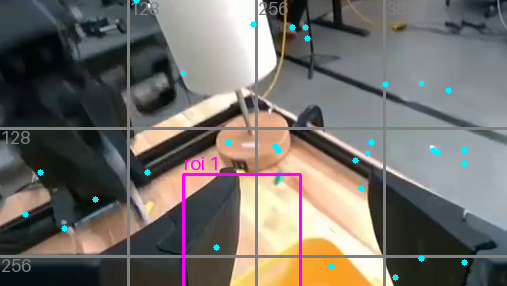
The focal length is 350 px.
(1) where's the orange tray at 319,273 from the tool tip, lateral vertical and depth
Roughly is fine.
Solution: 4 cm to the right, then 25 cm down, then 22 cm forward
